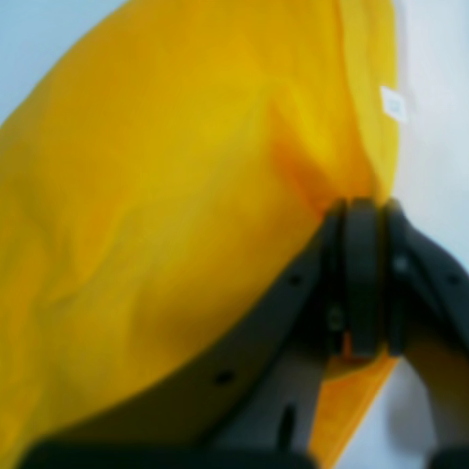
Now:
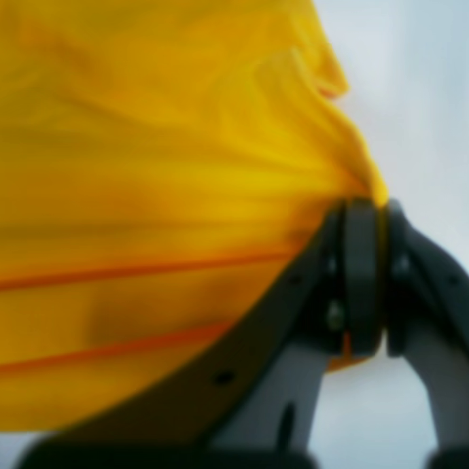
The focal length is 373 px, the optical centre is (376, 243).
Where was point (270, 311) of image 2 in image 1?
on the gripper
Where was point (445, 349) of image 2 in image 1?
on the gripper
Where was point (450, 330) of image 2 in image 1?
on the gripper
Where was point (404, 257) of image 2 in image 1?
on the gripper
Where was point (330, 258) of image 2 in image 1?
on the gripper
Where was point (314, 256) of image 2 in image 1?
on the gripper
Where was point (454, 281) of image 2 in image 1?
on the gripper
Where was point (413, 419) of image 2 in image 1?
out of view
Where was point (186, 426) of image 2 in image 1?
on the gripper
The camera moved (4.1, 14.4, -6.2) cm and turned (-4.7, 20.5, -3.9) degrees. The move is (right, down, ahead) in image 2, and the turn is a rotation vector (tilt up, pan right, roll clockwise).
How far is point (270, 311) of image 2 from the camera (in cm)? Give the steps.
In image 1: it moves with the camera, so can't triangulate
Depth by eye ≈ 7.5 cm
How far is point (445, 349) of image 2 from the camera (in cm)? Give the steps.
In image 1: it moves with the camera, so can't triangulate
Depth by eye ≈ 7.4 cm
